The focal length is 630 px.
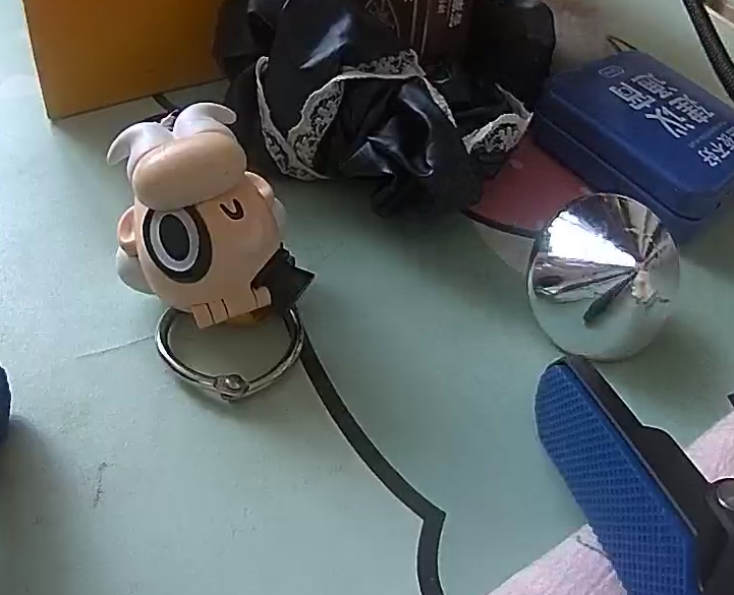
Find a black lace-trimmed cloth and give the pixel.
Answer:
(376, 113)

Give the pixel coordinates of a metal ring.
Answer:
[230,352]

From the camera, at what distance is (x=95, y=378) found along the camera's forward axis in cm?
11.5

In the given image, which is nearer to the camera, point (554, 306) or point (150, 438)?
point (150, 438)

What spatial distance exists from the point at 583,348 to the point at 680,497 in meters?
0.06

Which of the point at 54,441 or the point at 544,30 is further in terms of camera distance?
the point at 544,30

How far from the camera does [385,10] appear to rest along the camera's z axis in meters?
0.17

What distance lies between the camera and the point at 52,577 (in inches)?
3.47

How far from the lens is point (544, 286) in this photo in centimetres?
13.0

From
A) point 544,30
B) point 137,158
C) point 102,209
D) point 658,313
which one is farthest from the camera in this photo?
point 544,30

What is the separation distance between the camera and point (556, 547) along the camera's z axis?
0.337 ft

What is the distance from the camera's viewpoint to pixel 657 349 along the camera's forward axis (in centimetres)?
13.7

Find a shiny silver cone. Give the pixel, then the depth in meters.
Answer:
(605,276), 0.123 meters

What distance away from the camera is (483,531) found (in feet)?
0.35

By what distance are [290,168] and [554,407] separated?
0.277 ft

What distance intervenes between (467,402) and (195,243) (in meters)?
0.06

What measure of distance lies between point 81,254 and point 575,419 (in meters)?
0.11

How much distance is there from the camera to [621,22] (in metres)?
0.27

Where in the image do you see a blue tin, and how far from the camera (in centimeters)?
(645,138), 15.8 centimeters

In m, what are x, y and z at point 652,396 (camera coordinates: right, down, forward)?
(0.063, 0.024, 0.128)

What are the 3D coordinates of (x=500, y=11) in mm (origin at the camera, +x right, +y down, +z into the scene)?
(41, -80, 164)
